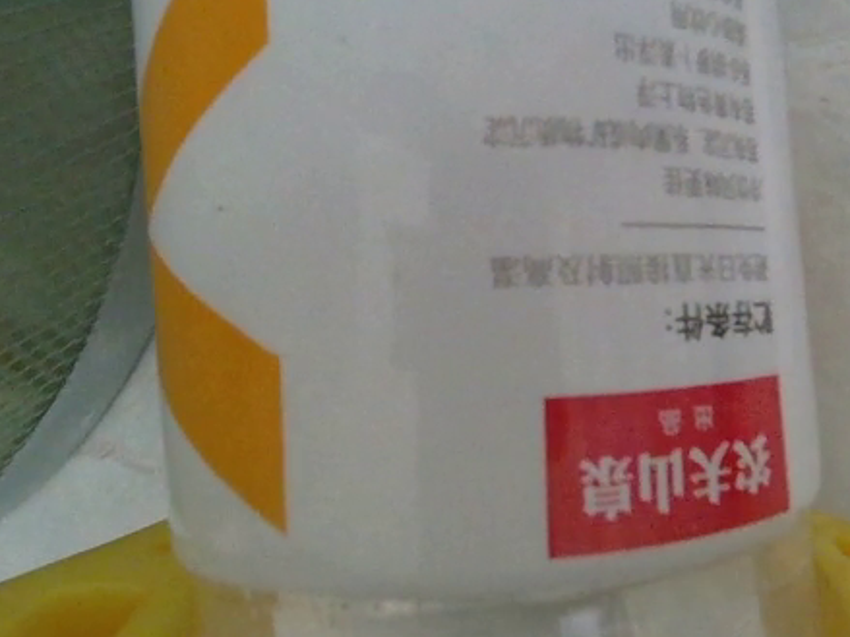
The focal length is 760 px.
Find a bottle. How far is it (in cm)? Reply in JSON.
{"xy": [471, 184], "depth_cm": 6.0}
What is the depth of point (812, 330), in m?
0.109
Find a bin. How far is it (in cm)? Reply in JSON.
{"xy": [4, 184], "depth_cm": 10.4}
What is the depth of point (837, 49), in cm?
11.0
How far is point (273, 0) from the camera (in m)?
0.062
